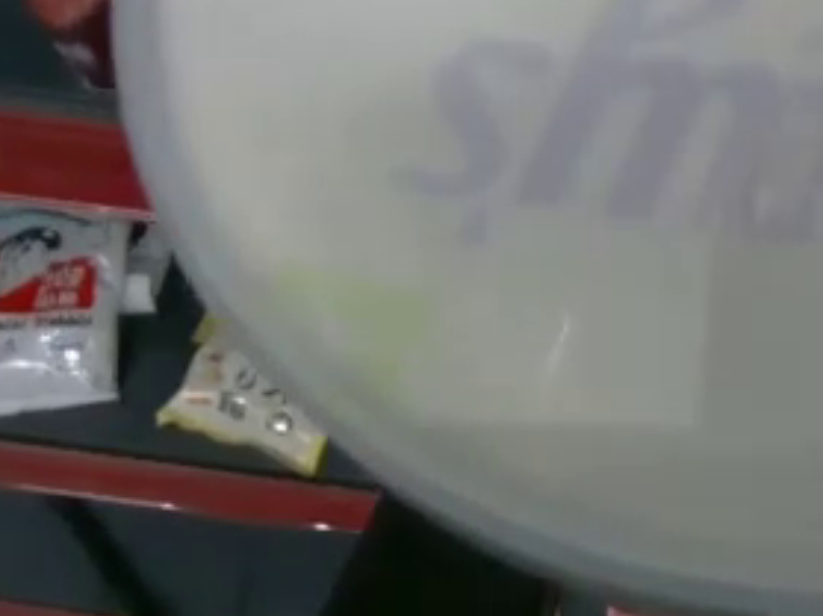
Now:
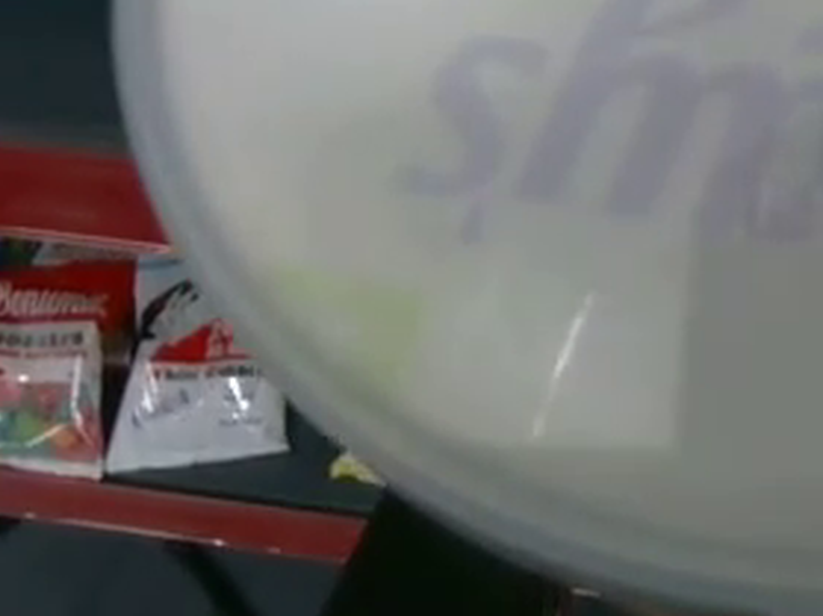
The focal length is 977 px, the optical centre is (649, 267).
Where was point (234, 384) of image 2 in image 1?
[61, 334]
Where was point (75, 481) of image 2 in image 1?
out of view
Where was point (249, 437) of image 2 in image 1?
[77, 386]
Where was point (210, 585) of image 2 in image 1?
[89, 539]
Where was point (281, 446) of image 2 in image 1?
[110, 395]
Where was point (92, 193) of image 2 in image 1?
out of view
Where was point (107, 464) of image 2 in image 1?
out of view
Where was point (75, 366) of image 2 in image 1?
out of view
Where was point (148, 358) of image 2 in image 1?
out of view
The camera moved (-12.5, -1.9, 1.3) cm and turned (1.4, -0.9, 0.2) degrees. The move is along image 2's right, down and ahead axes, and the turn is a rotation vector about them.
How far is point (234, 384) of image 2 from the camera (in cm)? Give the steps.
Same point in image 1: (61, 334)
Lens distortion: small
Corrected for the turn = (61, 334) rotated by (-1.4, 0.9, -0.2) degrees = (81, 359)
Shift in x = 81 - 234 = -153 px
Pixels from centre = 81 - 649 = -568 px
Depth = (focal length · move right - pixels from centre · move ahead) / shift = (977 · (-12.5) - (-568) · 1.3) / (-153) = (-12212.5 - (-738.4)) / (-153) = -11474.1 / (-153) = 75.0 cm
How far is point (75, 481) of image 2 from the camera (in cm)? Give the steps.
Same point in image 1: out of view, so can't triangulate
Estimated depth ≈ 74.1 cm
